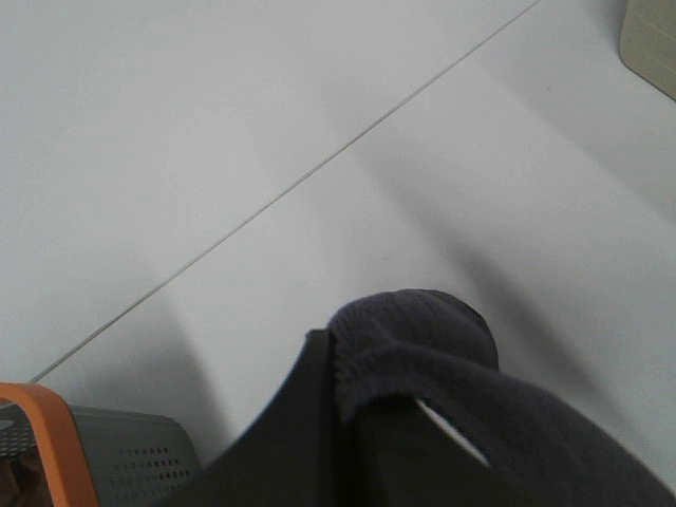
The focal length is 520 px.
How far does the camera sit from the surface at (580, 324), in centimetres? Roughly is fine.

43 centimetres.

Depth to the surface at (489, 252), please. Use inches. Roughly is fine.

18 inches.

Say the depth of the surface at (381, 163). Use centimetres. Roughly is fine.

53 centimetres.

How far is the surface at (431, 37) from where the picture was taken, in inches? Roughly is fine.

22 inches.

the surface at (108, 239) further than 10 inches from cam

Yes.

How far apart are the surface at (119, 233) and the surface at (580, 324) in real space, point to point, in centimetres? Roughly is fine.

47 centimetres.

